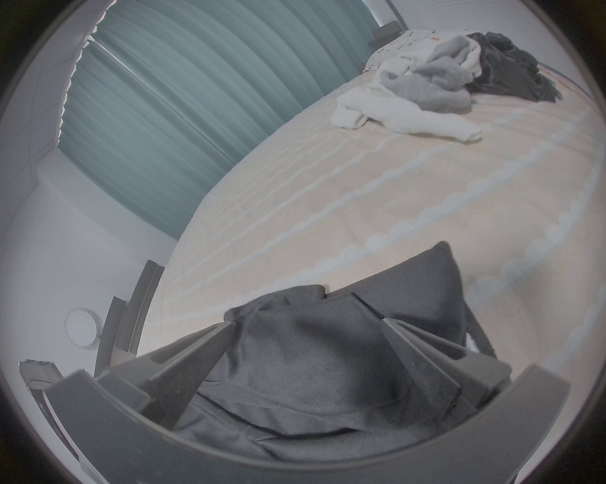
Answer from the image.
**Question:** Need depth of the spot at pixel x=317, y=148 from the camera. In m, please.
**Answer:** 0.341

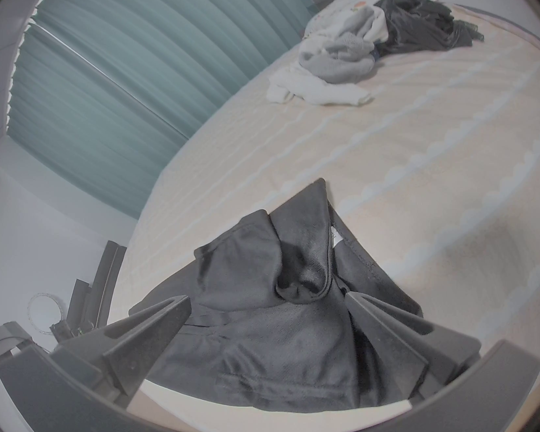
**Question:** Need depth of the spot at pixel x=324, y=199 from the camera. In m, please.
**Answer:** 0.178

